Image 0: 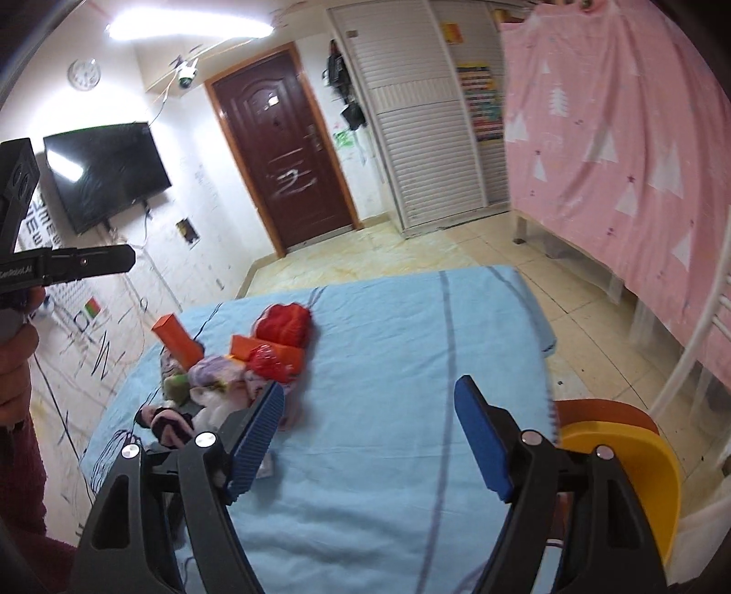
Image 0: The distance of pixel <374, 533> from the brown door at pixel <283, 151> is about 9.1 ft.
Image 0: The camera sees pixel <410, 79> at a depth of 4.9 ft.
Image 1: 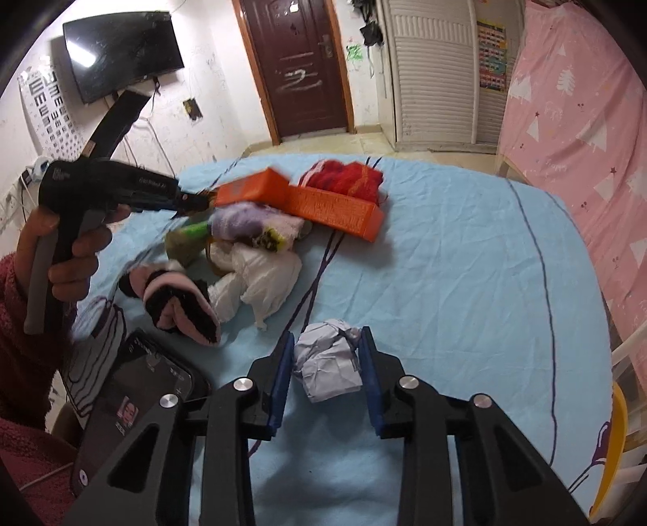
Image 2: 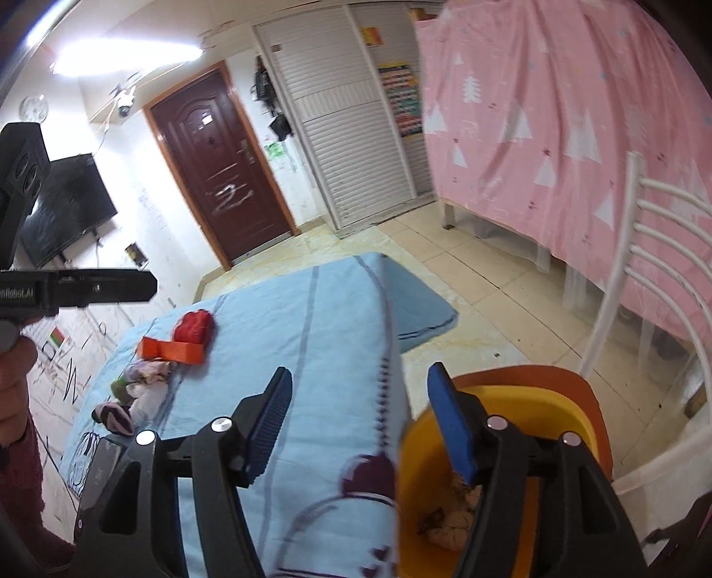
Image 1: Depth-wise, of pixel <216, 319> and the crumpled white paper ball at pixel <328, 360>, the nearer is the crumpled white paper ball at pixel <328, 360>.
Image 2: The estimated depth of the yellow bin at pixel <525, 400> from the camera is 0.8 ft.
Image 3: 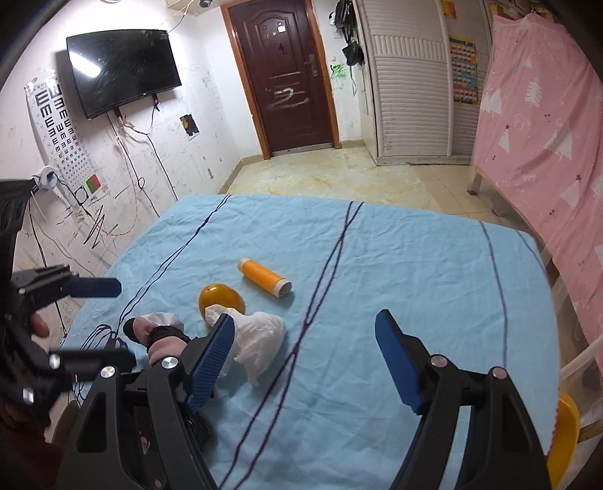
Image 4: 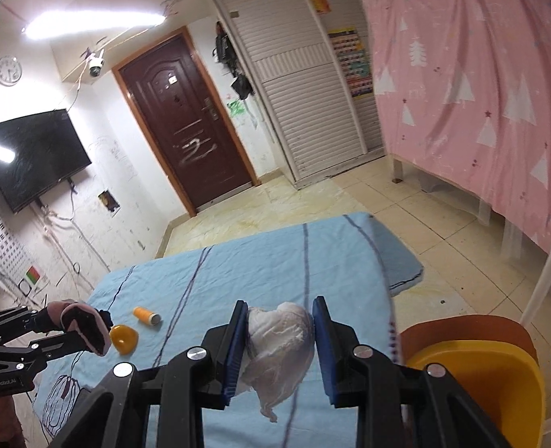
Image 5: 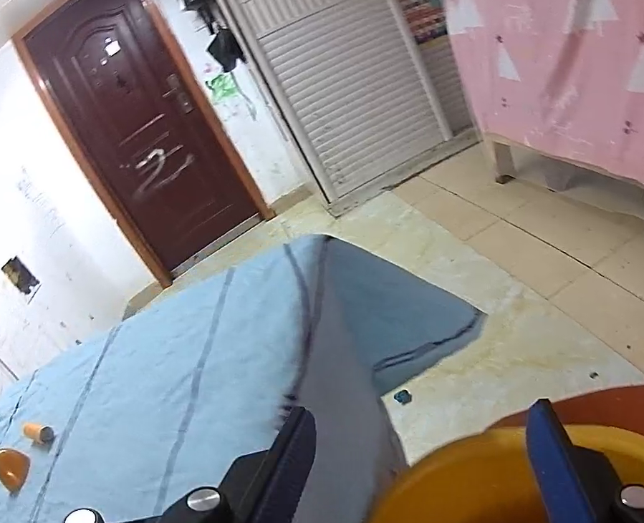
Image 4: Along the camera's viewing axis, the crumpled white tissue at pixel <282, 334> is 0.3 ft out.
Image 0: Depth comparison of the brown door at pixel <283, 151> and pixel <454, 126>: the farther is the brown door at pixel <283, 151>.
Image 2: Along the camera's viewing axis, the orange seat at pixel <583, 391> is 1.3 ft out.
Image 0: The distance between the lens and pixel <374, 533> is 0.4 ft.
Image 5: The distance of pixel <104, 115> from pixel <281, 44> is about 4.2 ft.
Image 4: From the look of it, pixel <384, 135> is 5.3 ft from the camera.
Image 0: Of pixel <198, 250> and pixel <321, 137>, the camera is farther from pixel <321, 137>.
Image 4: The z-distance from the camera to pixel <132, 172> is 7.7 ft.
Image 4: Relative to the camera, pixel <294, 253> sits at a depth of 1.0 ft.
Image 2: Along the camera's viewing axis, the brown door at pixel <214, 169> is 7.1 ft out.
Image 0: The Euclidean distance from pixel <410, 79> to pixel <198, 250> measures 6.6 ft.
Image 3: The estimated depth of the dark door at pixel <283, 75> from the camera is 6.2 ft.
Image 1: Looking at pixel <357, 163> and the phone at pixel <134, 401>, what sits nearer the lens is the phone at pixel <134, 401>.
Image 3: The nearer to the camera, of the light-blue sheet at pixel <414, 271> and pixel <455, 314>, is pixel <455, 314>.
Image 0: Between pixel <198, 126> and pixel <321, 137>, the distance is 4.0 ft.
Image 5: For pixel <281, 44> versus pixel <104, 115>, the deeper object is pixel <104, 115>.
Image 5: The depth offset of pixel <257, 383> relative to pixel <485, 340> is -3.1 ft.
